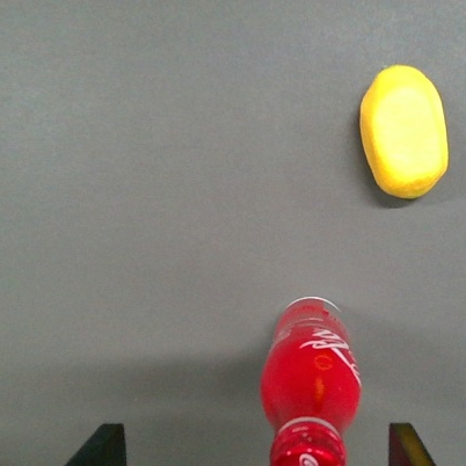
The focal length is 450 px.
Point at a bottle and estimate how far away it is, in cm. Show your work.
Position in the image: (310, 376)
Endpoints: (263, 405), (357, 405)
Span in pixels = 357 − 263 = 94 px
True span ≈ 4.1 cm
Distance = focal length × true span / span in pixels = 450 × 4.1 / 94 = 19.6 cm
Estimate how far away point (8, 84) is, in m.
0.318
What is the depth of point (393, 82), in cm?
27.1
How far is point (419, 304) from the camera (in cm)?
33.1
